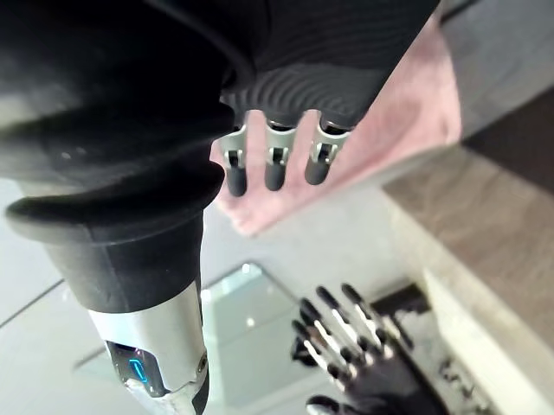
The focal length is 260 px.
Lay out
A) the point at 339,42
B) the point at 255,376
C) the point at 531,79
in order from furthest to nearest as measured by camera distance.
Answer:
the point at 255,376 > the point at 531,79 > the point at 339,42

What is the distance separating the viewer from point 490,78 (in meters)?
0.426

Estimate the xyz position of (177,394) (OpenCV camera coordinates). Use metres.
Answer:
(-0.040, 0.077, 0.112)

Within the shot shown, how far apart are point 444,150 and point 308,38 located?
1.737ft

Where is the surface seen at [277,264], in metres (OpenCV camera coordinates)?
(0.019, 0.125, 0.669)

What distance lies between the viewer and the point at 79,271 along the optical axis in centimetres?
7.6

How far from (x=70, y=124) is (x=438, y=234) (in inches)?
18.68

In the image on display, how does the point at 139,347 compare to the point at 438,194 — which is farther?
the point at 438,194

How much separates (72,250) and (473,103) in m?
0.593

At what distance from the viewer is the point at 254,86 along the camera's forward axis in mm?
78

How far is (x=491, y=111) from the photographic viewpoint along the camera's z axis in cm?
46.8

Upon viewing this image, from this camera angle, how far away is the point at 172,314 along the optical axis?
0.094 m

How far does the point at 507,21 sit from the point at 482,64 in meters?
0.060

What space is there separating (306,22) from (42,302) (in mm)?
723

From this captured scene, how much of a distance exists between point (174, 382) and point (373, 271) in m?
0.758

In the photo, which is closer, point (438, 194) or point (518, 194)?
point (518, 194)

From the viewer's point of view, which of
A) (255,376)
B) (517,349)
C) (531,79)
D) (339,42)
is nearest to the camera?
(339,42)

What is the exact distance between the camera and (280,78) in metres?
0.078

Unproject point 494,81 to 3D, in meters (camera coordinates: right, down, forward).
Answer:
(0.374, -0.224, 0.431)

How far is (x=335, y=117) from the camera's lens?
4.51 inches

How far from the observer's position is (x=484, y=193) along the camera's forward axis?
403 mm

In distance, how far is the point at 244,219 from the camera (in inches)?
17.57

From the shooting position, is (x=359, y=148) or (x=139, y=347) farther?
(x=359, y=148)
